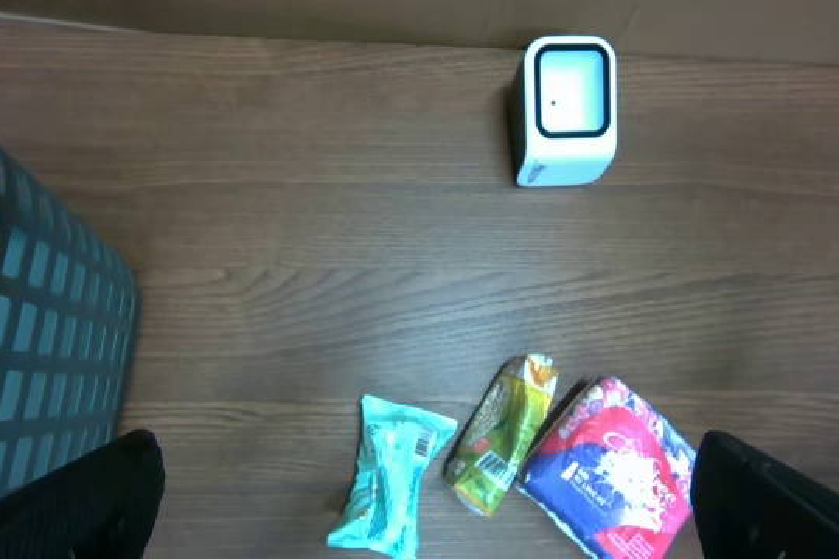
Operator: How far is it, along the gripper's heading, from the fingertips to the slatted basket at (13, 311)?
Robot: Still 157 millimetres.
Operator: How should I move, left or right, to get my gripper in line with the slatted basket at (13, 311)?
Robot: It's left for the slatted basket at (13, 311).
